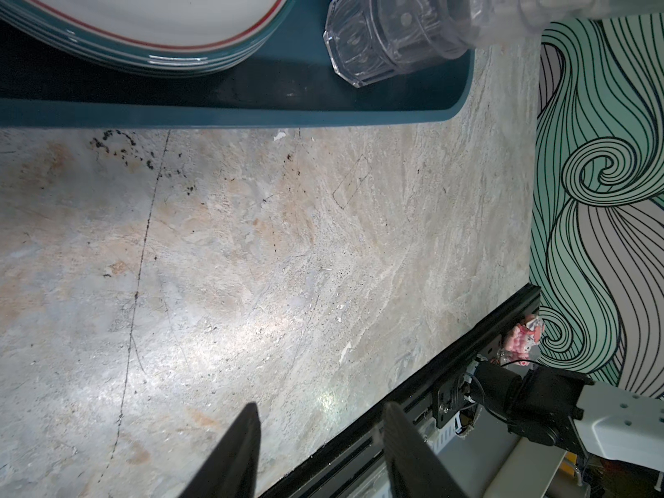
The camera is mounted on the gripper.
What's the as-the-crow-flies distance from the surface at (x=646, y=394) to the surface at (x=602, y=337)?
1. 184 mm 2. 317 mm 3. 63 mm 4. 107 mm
4
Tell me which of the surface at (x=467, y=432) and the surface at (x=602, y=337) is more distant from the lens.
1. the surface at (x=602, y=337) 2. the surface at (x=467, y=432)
1
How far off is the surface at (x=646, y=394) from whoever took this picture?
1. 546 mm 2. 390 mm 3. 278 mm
1
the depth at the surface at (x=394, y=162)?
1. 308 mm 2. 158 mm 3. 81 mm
1
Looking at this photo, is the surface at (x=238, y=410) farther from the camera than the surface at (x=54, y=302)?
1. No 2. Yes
2
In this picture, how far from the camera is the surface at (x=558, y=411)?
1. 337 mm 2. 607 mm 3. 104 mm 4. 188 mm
1
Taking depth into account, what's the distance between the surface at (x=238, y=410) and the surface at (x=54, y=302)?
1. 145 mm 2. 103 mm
1
